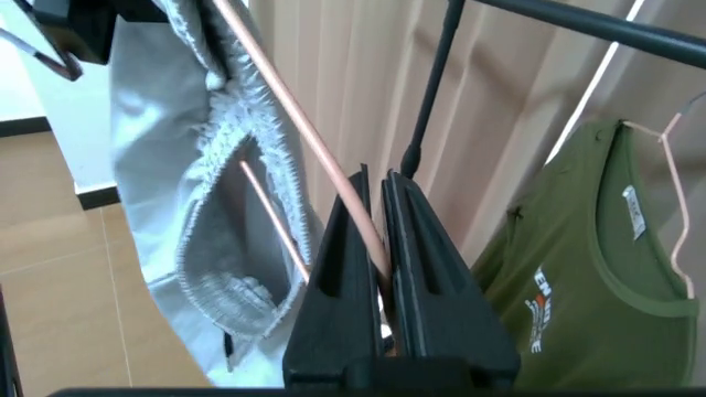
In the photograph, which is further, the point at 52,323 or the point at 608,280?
the point at 52,323

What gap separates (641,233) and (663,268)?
1.78 inches

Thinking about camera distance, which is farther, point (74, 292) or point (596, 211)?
point (74, 292)

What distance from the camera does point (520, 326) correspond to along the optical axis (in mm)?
493

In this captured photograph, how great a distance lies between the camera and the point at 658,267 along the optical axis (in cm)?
30.1

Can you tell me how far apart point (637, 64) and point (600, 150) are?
130 millimetres

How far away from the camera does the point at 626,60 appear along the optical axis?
454mm

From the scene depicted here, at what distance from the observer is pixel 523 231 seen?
559 mm

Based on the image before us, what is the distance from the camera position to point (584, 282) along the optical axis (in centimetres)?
37.5

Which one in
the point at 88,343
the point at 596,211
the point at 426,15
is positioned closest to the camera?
the point at 596,211

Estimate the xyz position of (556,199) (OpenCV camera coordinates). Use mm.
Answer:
(288, 1, 494)

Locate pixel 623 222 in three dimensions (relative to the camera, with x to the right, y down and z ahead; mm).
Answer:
(279, 24, 359)

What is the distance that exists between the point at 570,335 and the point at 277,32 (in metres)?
1.002

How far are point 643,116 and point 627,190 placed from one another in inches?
6.72

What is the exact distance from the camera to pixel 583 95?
1.682 feet

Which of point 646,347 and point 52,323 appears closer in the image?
point 646,347

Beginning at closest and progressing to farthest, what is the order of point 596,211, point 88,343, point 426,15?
point 596,211 → point 426,15 → point 88,343

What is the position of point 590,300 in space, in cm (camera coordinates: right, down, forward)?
(24.4, 10.3, 35.8)

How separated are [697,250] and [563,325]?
0.252 metres

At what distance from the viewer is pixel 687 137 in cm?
43.8

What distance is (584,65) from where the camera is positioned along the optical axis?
0.494m

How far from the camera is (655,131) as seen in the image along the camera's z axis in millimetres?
461

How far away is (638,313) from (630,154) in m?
0.179
